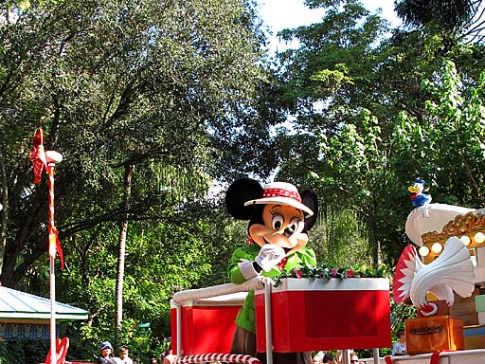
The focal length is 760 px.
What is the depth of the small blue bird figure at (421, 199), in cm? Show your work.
Edge pixels: (413, 181), (428, 216)
True size ~ 31.7 cm
Size in the image = sqrt((428 - 413)**2 + (216 - 181)**2) = 38 px
Depth = focal length * true size / size in the image = 760 * 31.7 / 38 = 634.0 cm
